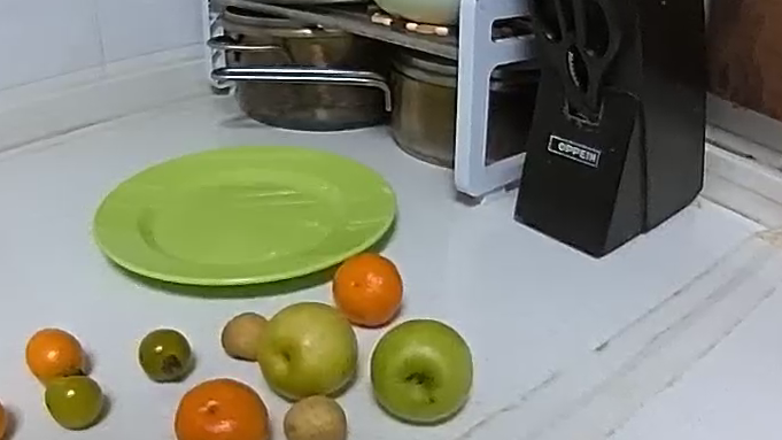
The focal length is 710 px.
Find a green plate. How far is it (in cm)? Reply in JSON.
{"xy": [231, 216], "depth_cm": 53.3}
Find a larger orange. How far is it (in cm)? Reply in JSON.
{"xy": [224, 424], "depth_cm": 30.6}
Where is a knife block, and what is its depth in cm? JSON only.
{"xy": [620, 113], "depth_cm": 42.5}
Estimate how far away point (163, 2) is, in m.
0.749
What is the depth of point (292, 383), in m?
0.340
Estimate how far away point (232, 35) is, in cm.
69.8
